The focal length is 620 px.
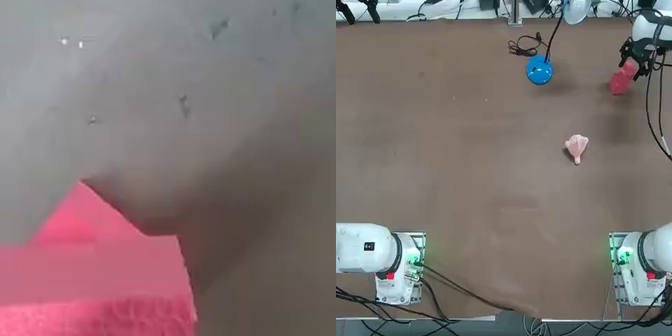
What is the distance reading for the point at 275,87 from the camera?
251 mm

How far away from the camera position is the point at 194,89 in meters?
0.25

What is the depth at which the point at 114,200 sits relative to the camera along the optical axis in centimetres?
25.3

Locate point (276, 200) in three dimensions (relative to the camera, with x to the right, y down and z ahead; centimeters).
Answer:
(4.4, 1.4, 25.6)

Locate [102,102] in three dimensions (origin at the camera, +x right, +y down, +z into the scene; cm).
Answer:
(-2.7, -2.7, 24.9)

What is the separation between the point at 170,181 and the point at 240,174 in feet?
0.09

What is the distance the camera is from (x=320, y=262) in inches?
10.25

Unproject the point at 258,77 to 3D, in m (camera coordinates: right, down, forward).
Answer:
(0.036, -0.036, 0.251)

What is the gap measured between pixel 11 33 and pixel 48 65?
1.9 centimetres

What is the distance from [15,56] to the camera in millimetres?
245

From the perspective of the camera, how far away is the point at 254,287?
0.26 m

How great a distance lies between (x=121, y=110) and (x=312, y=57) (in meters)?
0.08

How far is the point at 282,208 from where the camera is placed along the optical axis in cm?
25.7

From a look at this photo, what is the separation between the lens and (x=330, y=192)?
0.844 ft

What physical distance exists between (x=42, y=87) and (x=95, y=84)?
22mm

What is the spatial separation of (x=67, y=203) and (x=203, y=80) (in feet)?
0.24

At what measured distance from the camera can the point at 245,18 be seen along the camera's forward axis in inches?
9.75
